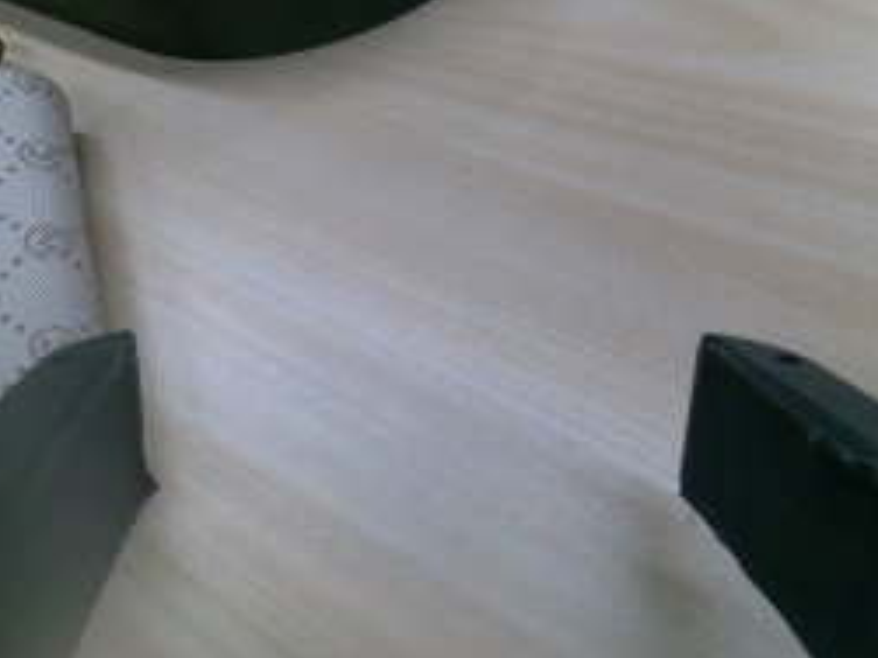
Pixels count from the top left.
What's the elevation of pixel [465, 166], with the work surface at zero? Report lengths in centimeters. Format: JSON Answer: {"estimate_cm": 0.0}
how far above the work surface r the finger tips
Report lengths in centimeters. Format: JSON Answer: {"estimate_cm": 3.0}
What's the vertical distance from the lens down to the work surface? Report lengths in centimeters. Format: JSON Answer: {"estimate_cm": 13.3}
